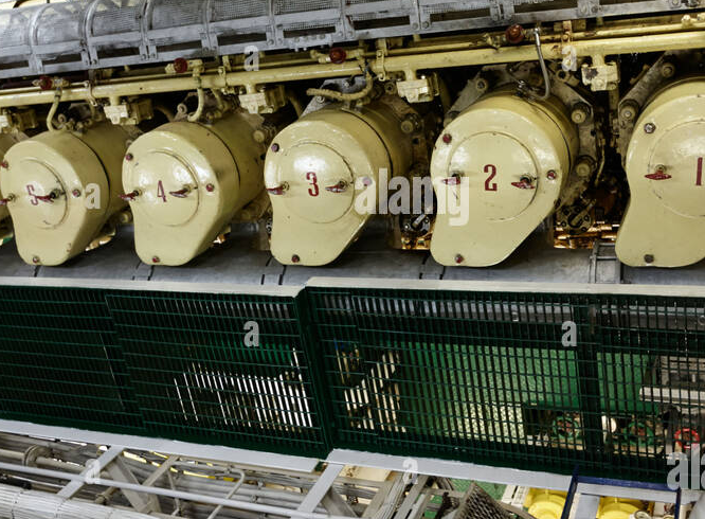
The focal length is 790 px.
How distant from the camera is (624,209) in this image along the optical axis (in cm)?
357

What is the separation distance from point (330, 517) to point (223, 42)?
2.04 m

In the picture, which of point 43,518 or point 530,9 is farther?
point 43,518

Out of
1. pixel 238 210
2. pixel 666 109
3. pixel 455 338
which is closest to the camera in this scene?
pixel 666 109

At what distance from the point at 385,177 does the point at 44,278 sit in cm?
195

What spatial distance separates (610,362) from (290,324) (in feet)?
4.55

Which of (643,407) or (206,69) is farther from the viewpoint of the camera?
(206,69)

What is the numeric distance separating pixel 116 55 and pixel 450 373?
210cm

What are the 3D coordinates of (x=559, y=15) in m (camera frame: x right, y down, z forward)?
(0.77, -0.90, 2.84)

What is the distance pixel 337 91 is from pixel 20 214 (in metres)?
1.81

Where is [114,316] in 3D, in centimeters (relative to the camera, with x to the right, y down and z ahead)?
(-115, 28, 397)

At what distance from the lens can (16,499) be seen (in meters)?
3.71

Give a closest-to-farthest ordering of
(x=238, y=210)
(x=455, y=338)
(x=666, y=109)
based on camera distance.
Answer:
1. (x=666, y=109)
2. (x=455, y=338)
3. (x=238, y=210)

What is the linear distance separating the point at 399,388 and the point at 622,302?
3.52ft

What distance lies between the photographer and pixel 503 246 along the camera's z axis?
3.13 meters

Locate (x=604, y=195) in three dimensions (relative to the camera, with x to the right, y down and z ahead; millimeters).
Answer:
(1140, -289, 3467)

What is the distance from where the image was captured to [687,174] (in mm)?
2720

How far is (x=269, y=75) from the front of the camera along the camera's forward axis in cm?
350

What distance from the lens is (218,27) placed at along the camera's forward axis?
342 centimetres

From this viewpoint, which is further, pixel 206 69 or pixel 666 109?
pixel 206 69

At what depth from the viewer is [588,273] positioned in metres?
3.09

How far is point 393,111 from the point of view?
11.7 feet

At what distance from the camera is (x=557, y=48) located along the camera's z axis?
9.46 feet
